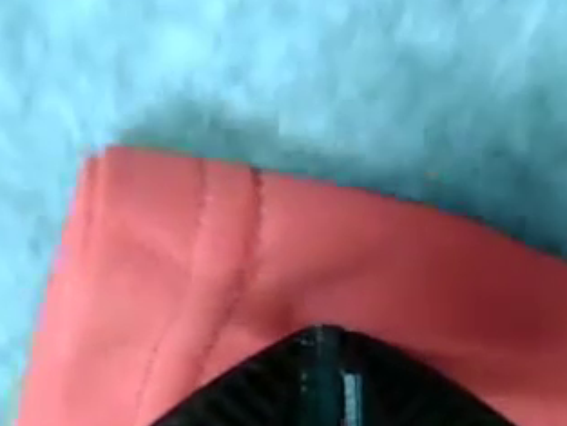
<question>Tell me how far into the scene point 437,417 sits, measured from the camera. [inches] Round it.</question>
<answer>4</answer>
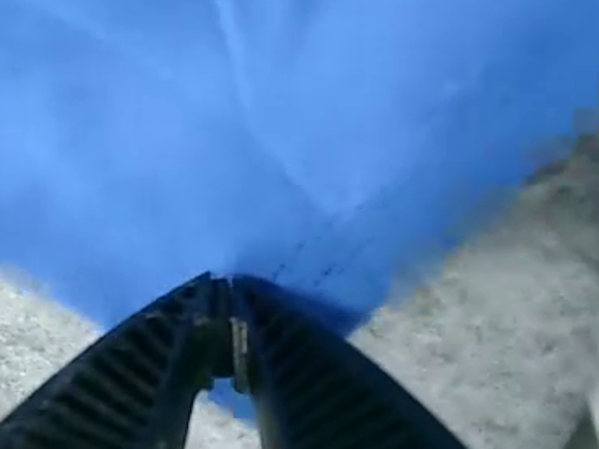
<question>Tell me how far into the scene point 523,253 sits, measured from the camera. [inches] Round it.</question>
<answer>6</answer>
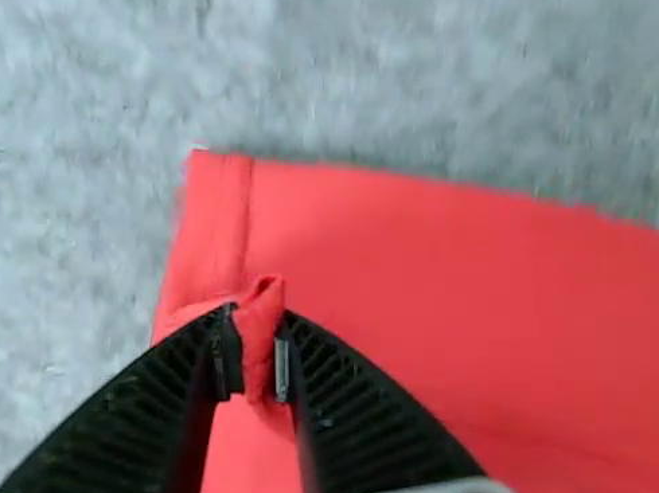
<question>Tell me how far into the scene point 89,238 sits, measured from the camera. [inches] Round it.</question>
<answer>7</answer>
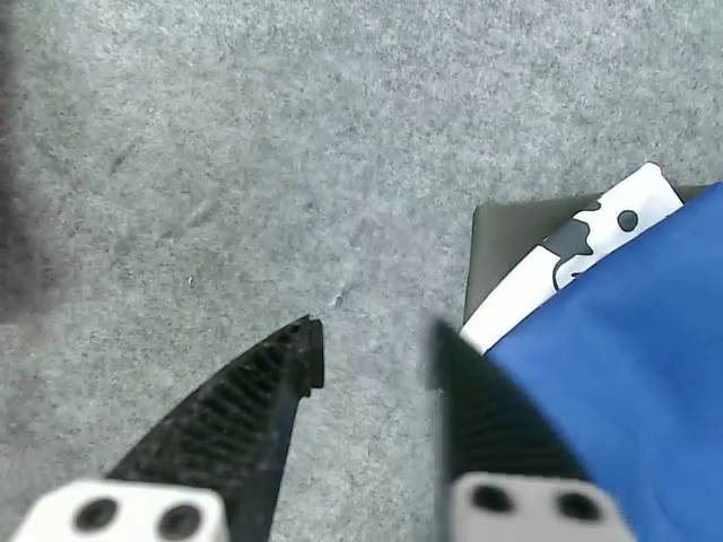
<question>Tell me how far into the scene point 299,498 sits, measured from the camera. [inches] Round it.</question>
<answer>11</answer>
